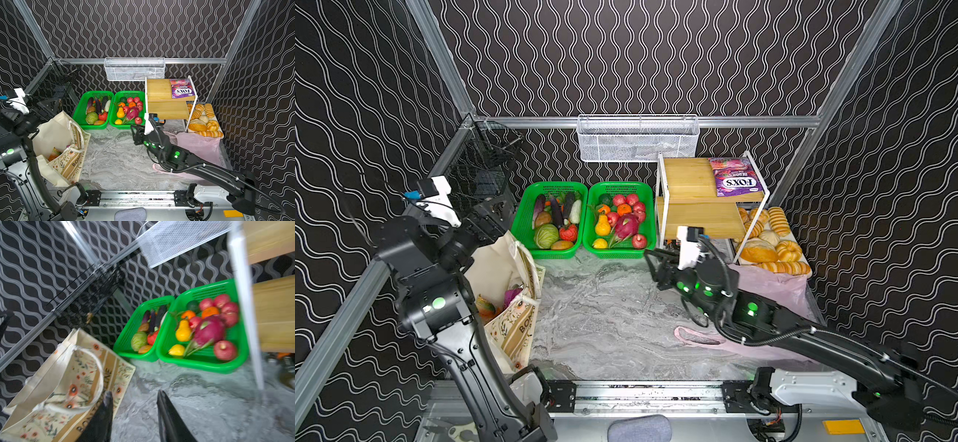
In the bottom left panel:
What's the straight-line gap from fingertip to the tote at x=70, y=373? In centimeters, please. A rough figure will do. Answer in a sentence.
Measured from the fingertips, the tote at x=70, y=373 is 35 centimeters away.
